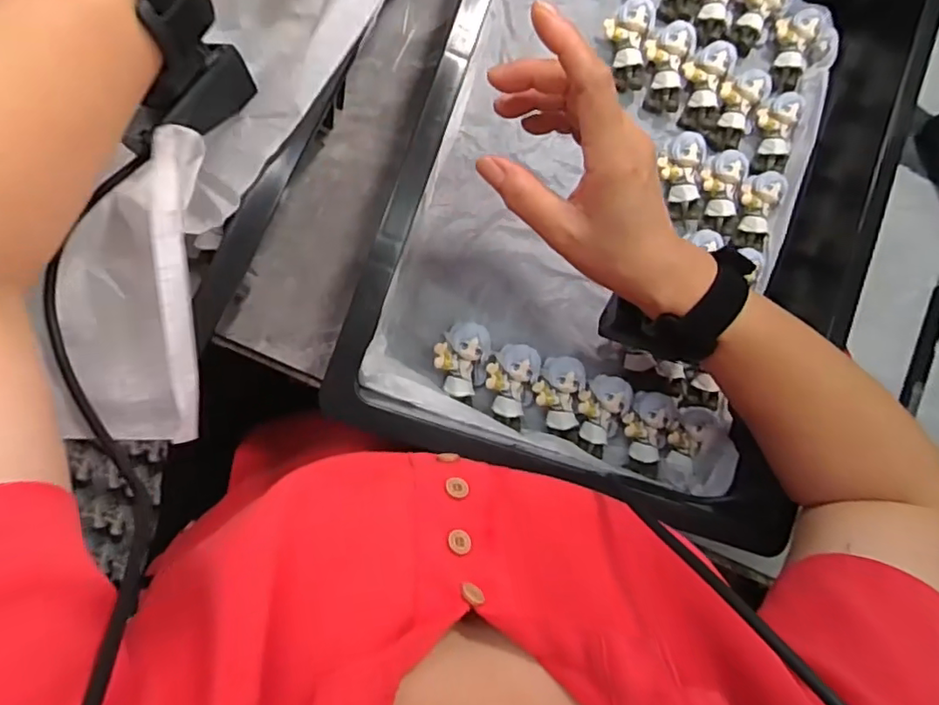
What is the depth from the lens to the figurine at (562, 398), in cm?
44.3
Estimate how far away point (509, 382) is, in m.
0.422
